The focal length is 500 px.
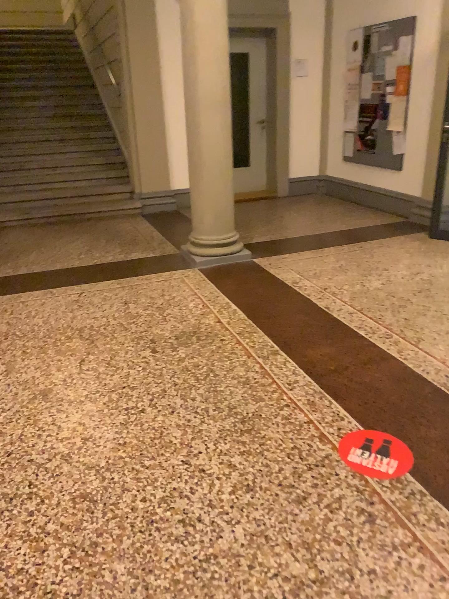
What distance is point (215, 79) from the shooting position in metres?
3.94

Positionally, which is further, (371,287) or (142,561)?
(371,287)

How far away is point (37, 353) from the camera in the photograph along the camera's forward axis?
9.54 feet

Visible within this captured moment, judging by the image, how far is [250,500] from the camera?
5.98ft

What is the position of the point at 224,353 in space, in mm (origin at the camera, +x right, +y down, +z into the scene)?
(6, 350, 2869)

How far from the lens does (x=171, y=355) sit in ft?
9.36

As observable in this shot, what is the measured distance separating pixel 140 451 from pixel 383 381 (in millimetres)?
1274

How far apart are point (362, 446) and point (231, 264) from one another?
248cm

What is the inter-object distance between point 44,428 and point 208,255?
242 centimetres

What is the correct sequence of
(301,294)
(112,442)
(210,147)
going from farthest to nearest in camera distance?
(210,147) > (301,294) > (112,442)

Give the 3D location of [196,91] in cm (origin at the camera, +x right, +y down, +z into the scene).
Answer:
(-22, -162, 399)

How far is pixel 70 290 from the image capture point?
3.88 meters

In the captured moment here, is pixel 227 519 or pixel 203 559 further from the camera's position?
pixel 227 519

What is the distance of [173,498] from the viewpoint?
1.84 meters

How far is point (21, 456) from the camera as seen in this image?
6.84 ft

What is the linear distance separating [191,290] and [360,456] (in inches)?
81.2

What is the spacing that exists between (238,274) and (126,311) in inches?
42.3

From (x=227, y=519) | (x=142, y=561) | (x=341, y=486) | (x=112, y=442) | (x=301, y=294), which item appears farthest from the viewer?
(x=301, y=294)

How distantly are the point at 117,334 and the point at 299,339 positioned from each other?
3.73ft

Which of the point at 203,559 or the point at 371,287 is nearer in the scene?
the point at 203,559

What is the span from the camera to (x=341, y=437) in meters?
2.13

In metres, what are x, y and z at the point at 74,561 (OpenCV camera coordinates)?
(-0.48, 0.87, 1.60)

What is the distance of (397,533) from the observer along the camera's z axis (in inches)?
65.8
